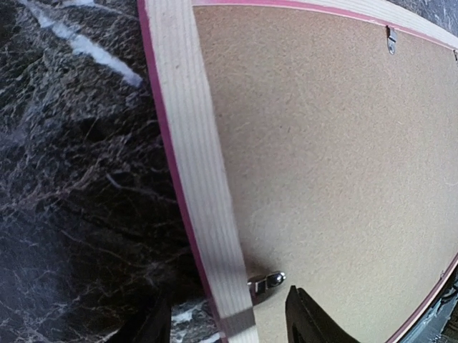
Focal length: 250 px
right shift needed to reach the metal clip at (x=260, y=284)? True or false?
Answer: True
